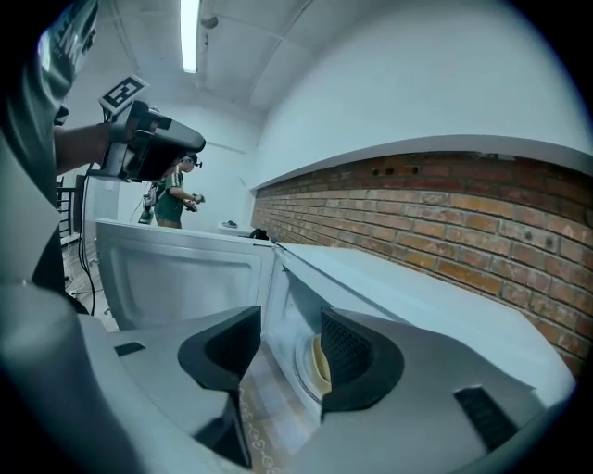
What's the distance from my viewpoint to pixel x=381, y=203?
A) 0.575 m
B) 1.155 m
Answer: A) 0.575 m
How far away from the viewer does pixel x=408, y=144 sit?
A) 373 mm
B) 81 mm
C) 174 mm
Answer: A) 373 mm
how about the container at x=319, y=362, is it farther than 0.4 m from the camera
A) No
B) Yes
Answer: A) No
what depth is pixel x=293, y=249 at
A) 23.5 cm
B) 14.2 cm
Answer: A) 23.5 cm
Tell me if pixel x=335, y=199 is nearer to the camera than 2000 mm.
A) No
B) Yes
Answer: B) Yes
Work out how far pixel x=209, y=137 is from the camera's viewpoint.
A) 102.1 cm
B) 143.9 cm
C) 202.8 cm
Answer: C) 202.8 cm
